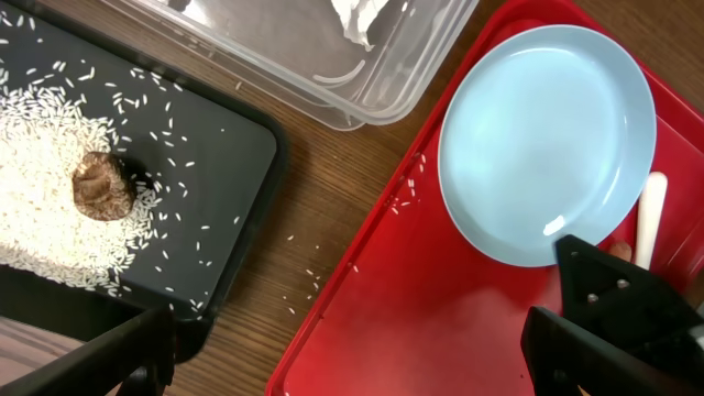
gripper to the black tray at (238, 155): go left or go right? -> Looks like left.
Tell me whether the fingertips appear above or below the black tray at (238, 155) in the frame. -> In the frame, the fingertips are below the black tray at (238, 155).
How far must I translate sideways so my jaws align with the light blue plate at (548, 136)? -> 15.9 centimeters right, more or less.
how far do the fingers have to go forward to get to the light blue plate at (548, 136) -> Around 21.0 centimeters forward.
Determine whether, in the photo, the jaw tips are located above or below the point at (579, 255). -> The jaw tips appear below the point at (579, 255) in the photo.
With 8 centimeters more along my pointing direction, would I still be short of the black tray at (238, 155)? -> Yes
